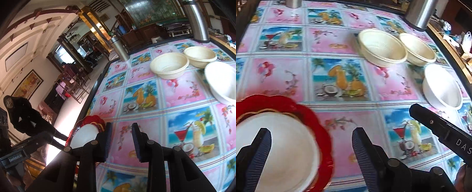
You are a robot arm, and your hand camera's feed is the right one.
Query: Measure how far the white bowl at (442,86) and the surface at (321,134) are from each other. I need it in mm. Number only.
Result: 401
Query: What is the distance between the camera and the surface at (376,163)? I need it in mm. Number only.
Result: 86
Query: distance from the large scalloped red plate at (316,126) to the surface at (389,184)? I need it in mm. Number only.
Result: 182
